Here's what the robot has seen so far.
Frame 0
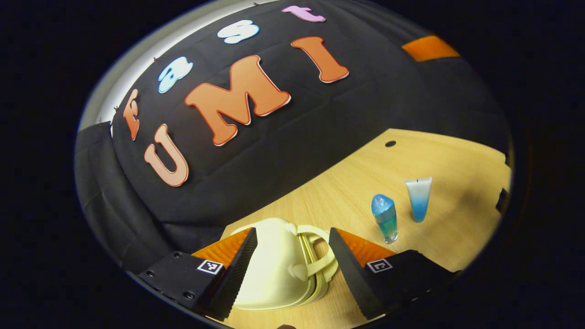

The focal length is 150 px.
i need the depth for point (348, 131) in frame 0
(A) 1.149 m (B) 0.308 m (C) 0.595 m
C
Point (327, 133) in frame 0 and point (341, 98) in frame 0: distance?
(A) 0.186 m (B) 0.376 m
A
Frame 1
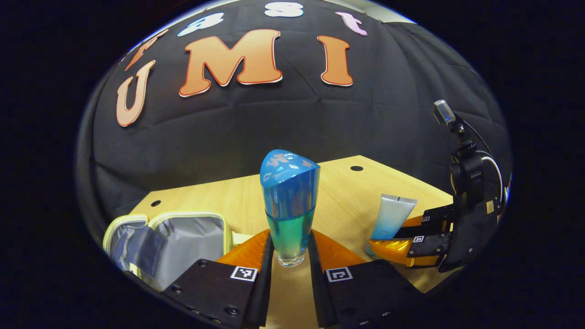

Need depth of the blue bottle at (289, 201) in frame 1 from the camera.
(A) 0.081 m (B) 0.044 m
A
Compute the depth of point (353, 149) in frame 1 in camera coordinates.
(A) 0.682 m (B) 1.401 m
A
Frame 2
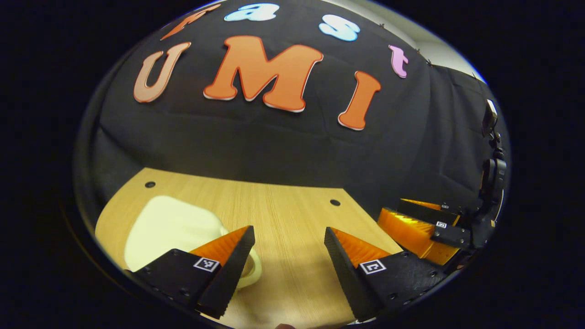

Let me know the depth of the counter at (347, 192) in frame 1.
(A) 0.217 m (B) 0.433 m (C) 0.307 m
B
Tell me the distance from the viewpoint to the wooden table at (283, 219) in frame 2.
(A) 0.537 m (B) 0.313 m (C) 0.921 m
A
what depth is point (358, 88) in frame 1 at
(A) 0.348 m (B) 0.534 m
B
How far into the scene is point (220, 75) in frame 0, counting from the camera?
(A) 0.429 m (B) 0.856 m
A
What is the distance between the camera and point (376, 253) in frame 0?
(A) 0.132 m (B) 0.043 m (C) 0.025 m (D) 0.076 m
D
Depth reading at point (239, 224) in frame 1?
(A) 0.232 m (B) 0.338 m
B
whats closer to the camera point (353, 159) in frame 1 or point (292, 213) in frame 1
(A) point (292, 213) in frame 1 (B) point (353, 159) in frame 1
A
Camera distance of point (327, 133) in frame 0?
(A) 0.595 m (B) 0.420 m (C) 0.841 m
A
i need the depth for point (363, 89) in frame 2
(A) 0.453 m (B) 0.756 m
A
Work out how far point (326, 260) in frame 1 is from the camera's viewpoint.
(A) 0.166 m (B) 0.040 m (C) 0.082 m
C
